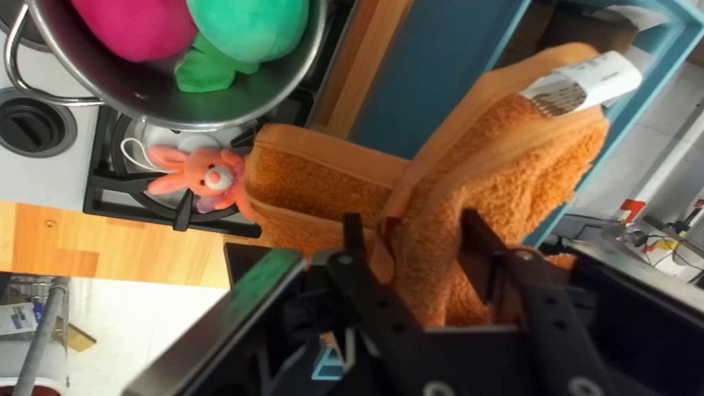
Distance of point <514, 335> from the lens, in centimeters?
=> 9.1 centimeters.
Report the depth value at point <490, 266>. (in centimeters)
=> Estimated at 12.5 centimeters.
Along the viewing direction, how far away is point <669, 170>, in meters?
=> The camera is 1.455 meters from point <669, 170>.
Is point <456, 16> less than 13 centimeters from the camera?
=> no
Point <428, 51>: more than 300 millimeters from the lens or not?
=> no
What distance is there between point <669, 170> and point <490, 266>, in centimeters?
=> Just about 173.2 centimeters.
